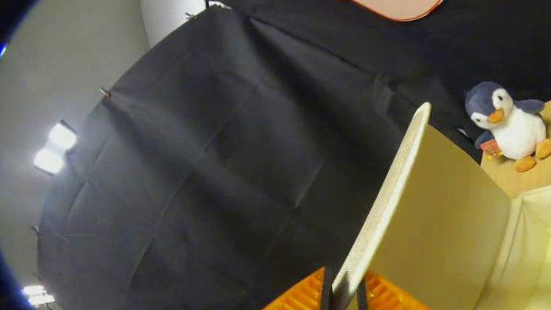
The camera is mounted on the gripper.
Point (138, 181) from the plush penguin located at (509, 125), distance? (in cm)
107.3 cm
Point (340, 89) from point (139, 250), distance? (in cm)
97.0 cm
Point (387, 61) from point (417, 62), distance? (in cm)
11.8 cm
